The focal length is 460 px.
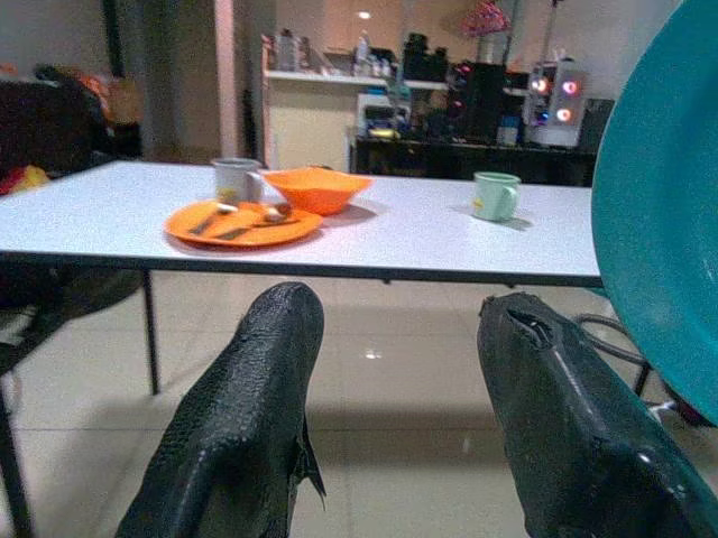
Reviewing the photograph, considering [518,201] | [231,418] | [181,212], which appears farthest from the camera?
[518,201]

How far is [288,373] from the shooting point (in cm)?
6.9

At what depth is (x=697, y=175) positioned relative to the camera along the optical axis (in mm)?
175

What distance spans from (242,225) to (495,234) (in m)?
0.398

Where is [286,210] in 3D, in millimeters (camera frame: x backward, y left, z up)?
(-729, 121, 95)

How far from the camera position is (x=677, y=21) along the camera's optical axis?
163mm

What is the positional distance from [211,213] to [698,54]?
0.652 m

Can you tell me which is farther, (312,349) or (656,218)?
(656,218)

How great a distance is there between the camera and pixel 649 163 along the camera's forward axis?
178 mm

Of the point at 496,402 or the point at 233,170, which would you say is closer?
the point at 496,402

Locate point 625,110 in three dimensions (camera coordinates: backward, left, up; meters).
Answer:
(-0.178, -0.103, 0.062)

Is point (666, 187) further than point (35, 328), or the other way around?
point (35, 328)

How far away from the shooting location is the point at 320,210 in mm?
762

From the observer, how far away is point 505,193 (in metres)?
0.819

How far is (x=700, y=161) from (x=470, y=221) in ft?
2.143

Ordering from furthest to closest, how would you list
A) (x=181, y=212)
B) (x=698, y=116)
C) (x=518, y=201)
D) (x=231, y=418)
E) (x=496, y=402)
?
(x=518, y=201) > (x=181, y=212) > (x=698, y=116) > (x=496, y=402) > (x=231, y=418)

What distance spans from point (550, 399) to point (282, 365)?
0.040 meters

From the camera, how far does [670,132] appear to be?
17.4 cm

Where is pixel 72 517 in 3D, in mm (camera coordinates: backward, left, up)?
(-923, 587, -502)

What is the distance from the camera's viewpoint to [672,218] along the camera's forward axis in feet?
0.586

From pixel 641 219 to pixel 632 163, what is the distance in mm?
23

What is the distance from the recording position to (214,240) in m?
0.593

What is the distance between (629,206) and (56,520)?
1156 millimetres
